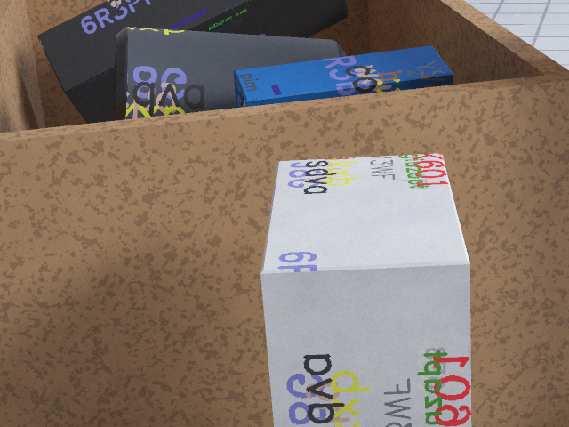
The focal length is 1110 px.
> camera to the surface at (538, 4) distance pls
approx. 1344 mm
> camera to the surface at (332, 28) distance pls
approx. 800 mm
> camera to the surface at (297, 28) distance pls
approx. 708 mm
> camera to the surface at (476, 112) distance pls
approx. 442 mm
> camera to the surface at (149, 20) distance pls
approx. 652 mm
